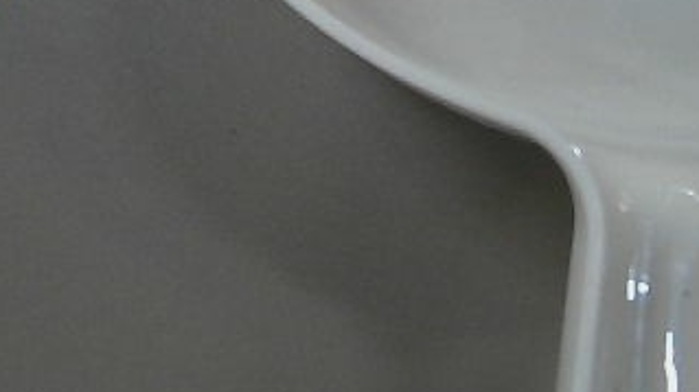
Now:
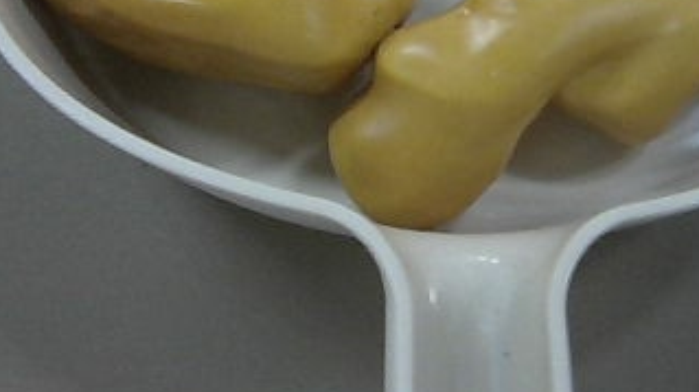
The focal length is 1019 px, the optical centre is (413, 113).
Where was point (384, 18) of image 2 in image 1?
moved
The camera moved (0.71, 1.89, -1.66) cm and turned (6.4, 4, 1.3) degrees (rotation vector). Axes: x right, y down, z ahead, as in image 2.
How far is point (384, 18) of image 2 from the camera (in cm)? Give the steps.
Same point in image 1: it moved, so can't triangulate
Depth ~ 20.7 cm
